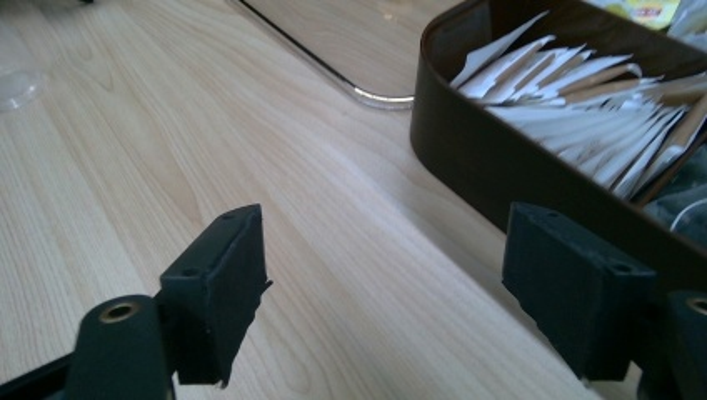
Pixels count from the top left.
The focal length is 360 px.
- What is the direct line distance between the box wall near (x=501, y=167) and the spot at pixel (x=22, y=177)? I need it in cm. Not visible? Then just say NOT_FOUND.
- 27.3 cm
